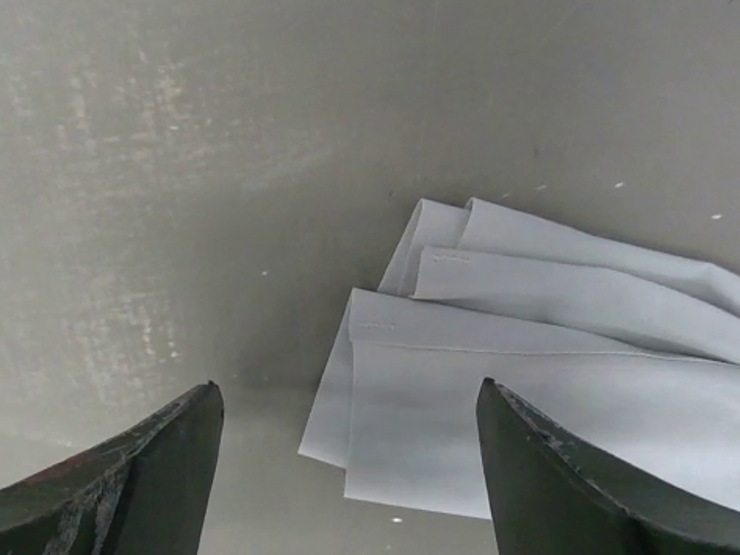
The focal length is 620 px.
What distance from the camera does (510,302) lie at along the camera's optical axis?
0.156 m

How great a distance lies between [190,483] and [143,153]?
0.073 meters

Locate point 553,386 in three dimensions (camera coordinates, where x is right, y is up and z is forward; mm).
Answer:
(49, -30, 165)

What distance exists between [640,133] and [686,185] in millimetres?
18

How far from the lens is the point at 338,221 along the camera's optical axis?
0.146m

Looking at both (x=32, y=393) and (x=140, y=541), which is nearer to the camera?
(x=140, y=541)

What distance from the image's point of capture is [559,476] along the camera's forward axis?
3.47 inches

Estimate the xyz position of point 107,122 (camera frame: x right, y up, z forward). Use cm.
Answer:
(-5.8, 3.4, 13.5)

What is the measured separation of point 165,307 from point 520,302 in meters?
0.088

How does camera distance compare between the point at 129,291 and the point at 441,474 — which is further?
the point at 441,474

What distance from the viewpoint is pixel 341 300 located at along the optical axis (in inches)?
6.00

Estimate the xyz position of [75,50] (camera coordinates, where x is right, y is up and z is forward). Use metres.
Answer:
(-0.062, 0.048, 0.130)

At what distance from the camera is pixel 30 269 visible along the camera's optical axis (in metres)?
0.143

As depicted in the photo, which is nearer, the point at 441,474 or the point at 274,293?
the point at 274,293

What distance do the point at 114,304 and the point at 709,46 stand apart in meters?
0.151

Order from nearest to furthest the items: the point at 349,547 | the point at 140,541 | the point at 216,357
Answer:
the point at 140,541
the point at 216,357
the point at 349,547

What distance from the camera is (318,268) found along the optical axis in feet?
0.490

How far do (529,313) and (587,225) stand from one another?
0.026 m

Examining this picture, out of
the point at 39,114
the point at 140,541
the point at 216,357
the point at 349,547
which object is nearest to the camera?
the point at 140,541

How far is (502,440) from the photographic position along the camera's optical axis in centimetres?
12.1

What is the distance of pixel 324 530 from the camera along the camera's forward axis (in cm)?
17.3

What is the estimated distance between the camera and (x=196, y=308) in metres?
0.150
